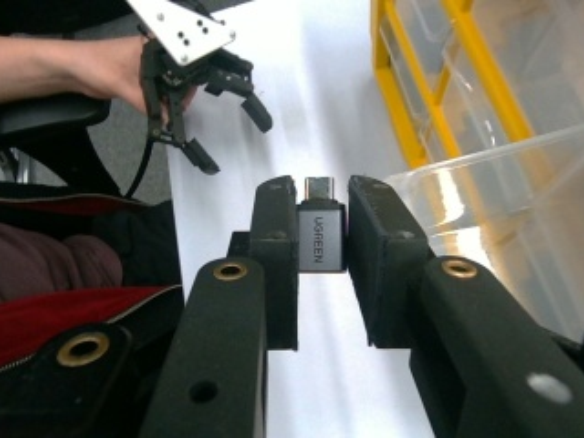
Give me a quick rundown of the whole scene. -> A dark two-jaw gripper is over a white work surface with a small item between its jaws. On the right there are clear plastic containers and a yellow frame. On the left, a person's forearm reaches in, with a black jointed device at the hand.
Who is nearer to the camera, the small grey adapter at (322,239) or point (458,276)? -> Point (458,276), by the look of it.
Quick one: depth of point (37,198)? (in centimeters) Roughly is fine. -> Looks like 48 cm.
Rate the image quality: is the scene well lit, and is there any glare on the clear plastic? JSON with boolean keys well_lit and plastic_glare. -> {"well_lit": true, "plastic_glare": true}
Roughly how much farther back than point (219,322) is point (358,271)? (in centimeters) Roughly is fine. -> 3 cm more distance.
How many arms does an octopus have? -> An octopus has eight arms.
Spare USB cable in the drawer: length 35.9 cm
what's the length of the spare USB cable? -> 35.9 cm
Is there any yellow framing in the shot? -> Yes, there's a yellow frame at the upper right.
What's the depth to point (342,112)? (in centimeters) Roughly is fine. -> Somewhere near 47 cm.
